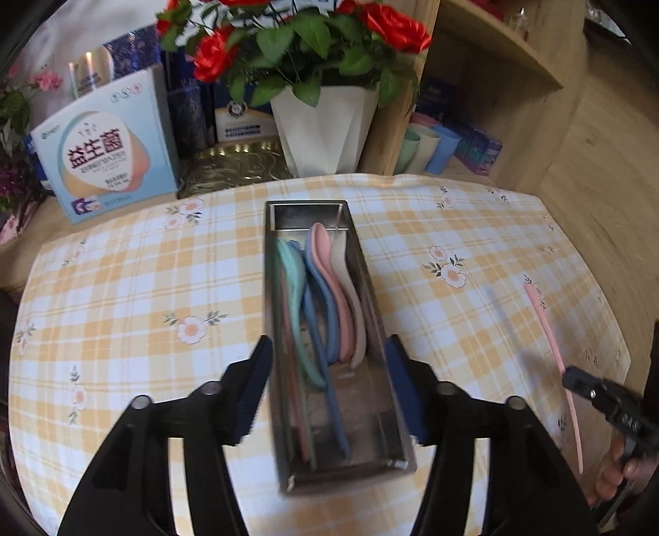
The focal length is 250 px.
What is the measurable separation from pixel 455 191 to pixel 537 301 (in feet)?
0.845

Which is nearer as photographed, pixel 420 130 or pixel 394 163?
pixel 394 163

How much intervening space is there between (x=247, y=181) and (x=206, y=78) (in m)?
0.223

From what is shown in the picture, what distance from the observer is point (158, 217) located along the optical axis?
303 millimetres

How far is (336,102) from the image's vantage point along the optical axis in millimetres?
264

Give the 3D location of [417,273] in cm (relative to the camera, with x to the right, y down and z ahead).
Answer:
(10.8, -0.1, 29.3)

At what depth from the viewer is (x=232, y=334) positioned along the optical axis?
0.730 feet

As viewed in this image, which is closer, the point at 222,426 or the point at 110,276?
the point at 222,426

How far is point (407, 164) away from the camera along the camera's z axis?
0.462 meters

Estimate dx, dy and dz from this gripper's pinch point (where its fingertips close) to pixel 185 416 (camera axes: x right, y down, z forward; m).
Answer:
(-0.045, 0.010, -0.069)

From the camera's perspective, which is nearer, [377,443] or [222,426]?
[222,426]

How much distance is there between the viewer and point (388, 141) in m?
0.348

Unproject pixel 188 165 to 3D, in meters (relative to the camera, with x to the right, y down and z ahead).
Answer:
(-0.282, -0.218, 0.422)

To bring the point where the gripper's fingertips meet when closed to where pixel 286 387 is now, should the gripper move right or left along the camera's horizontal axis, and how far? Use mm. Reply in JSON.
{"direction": "left", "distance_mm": 33}

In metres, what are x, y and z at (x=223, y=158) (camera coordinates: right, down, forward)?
(-0.217, -0.239, 0.456)

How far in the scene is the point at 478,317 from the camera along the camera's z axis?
0.266 metres

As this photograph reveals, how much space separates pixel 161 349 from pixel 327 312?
0.170 meters

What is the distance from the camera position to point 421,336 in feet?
0.800

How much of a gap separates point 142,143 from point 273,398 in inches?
16.21

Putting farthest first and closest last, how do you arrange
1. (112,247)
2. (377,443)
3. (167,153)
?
(167,153), (112,247), (377,443)

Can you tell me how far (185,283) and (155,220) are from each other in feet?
0.452

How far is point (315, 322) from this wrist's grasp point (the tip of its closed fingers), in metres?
0.100

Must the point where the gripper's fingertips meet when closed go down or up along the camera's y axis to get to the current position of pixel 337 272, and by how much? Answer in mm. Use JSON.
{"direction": "up", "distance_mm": 37}

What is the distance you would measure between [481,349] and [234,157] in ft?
1.774

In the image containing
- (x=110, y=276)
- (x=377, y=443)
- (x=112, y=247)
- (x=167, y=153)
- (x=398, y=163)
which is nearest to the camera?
(x=377, y=443)

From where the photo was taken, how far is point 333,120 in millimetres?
292

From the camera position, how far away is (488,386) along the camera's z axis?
21.3 cm
